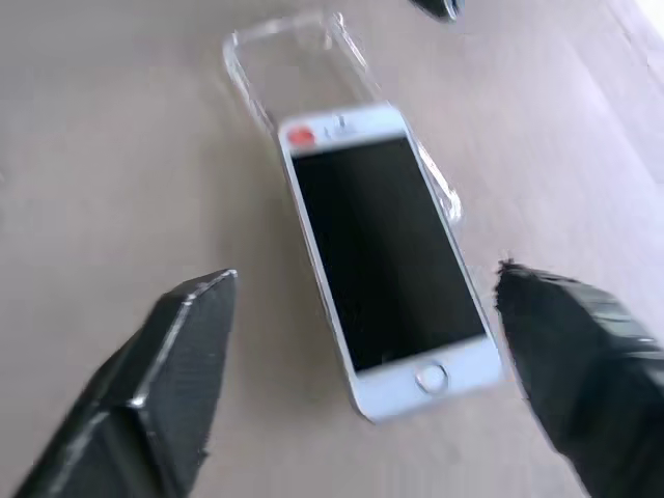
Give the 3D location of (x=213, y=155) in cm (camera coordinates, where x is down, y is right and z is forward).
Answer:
(-3.9, -4.7, 16.8)

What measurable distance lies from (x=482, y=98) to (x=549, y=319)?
156 millimetres

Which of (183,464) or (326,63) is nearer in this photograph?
(183,464)

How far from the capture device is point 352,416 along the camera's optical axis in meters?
0.14

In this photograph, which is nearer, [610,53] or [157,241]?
[157,241]

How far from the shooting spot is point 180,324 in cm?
7.1

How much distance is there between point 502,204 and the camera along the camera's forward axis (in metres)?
0.18

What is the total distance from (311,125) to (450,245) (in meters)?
0.07

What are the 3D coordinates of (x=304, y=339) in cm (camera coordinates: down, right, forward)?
(3.2, -0.8, 14.4)

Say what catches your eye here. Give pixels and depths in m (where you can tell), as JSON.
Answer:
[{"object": "case", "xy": [296, 62], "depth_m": 0.195}, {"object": "phone", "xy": [385, 249]}]

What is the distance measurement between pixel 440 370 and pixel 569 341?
0.231 feet

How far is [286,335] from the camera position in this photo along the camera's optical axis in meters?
0.14

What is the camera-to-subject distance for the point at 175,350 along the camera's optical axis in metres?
0.07

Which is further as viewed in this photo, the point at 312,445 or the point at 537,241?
the point at 537,241

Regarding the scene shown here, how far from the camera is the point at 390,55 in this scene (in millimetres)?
203

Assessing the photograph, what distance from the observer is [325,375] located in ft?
0.46

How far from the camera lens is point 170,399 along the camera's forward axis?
6.5 cm

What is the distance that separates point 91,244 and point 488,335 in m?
0.15
